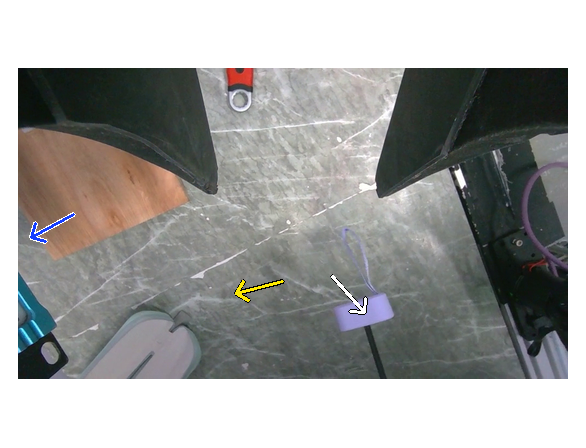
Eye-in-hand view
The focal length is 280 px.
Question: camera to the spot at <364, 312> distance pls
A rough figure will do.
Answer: 26 centimeters

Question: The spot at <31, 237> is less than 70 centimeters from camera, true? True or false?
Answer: True

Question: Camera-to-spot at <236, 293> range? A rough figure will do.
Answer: 45 centimeters

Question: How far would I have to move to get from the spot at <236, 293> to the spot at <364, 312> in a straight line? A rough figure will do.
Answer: 25 centimeters

